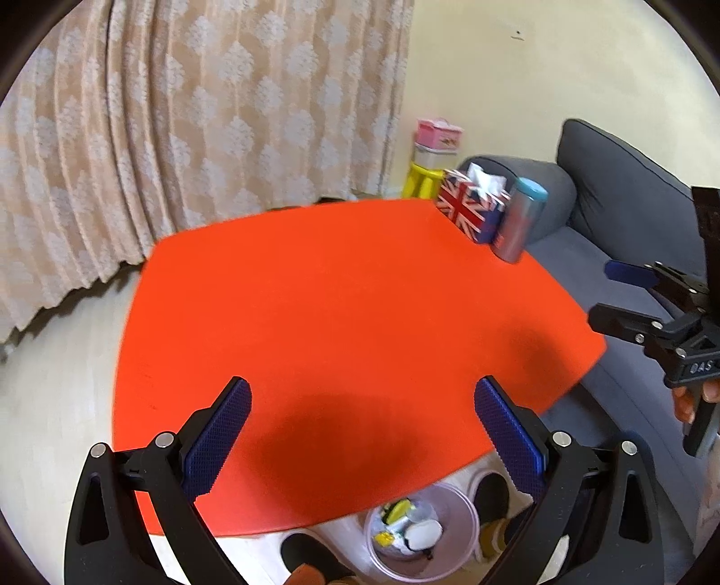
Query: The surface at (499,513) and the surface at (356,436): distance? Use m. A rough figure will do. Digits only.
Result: 0.56
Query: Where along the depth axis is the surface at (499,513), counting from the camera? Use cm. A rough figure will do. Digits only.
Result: 47
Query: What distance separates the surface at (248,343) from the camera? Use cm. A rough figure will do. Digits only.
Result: 30
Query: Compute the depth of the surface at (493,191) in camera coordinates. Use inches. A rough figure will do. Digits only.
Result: 19
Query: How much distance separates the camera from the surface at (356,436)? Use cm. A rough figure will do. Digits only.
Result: 24
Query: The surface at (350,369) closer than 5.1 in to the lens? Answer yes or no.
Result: no
